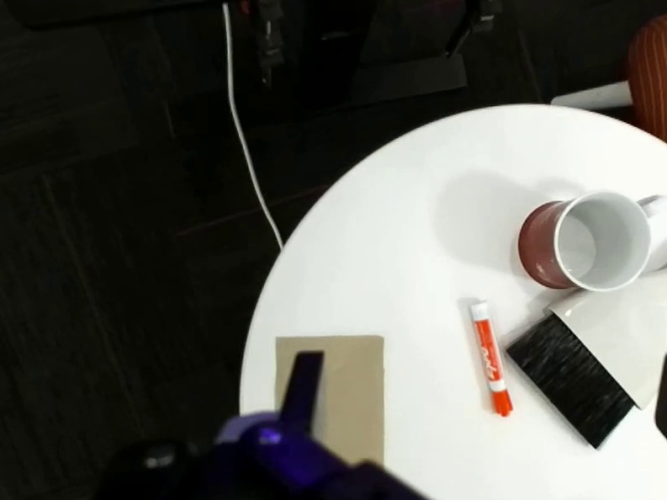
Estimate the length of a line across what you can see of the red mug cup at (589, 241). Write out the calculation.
True span ~ 12.1 cm
Opposite edges: (518, 241), (651, 241)
Apparent span = 651 - 518 = 133 px
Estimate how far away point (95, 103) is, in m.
1.222
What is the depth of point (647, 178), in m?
0.653
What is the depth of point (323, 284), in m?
0.609
